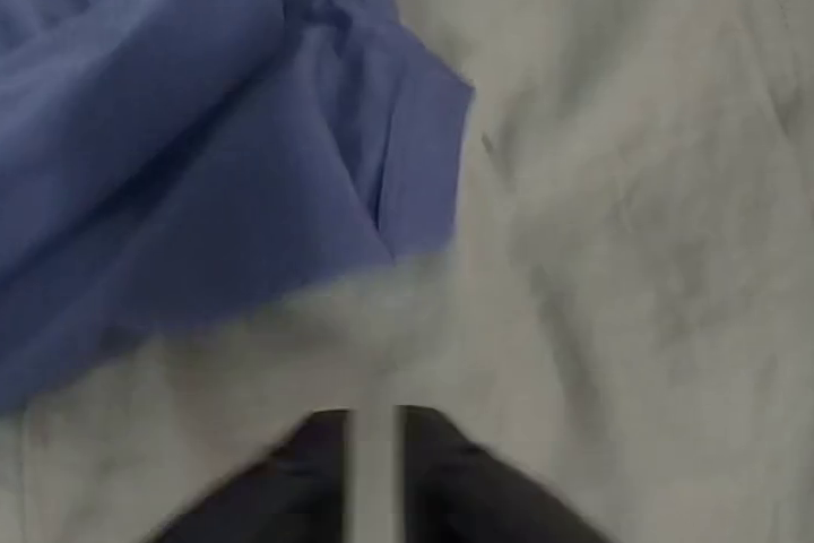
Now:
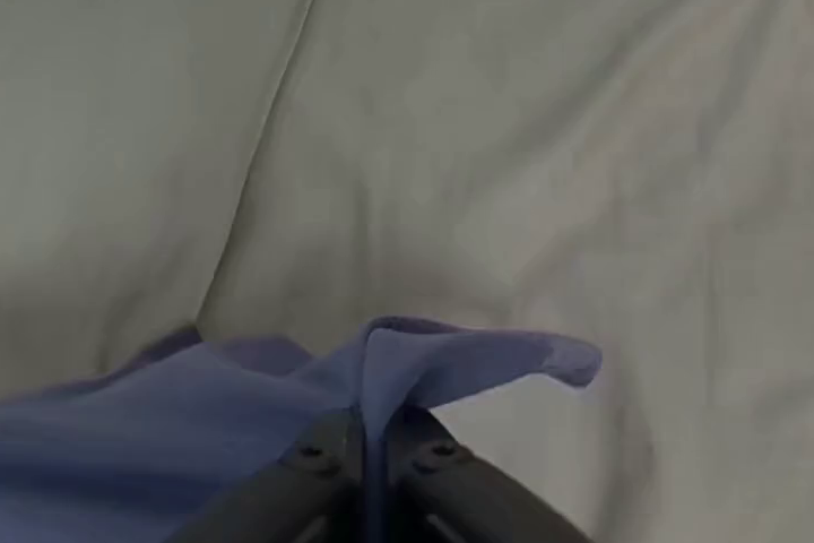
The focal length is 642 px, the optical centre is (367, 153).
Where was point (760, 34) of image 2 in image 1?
out of view
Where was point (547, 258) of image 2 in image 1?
out of view
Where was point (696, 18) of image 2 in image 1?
out of view
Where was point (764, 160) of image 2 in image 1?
out of view
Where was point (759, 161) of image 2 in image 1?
out of view
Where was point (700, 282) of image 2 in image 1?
out of view
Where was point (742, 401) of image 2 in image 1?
out of view
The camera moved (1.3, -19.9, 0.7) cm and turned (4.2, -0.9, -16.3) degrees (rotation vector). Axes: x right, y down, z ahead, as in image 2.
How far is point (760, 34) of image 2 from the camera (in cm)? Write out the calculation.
Match in image 1: out of view, so can't triangulate
Depth ~ 32.6 cm
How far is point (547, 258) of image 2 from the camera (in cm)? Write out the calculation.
Match in image 1: out of view, so can't triangulate
Depth ~ 26.5 cm
